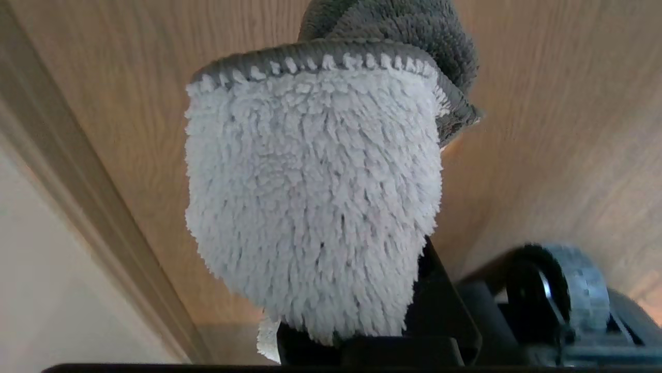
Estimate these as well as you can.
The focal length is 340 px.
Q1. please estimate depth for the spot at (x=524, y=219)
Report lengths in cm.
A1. 48cm

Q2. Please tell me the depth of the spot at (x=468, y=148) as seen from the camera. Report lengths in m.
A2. 0.39m

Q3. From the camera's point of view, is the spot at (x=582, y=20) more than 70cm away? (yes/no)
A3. no

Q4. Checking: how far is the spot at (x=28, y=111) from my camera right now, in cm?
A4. 30cm

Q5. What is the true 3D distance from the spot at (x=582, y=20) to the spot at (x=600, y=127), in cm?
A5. 14cm

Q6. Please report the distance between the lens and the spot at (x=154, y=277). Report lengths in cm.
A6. 53cm

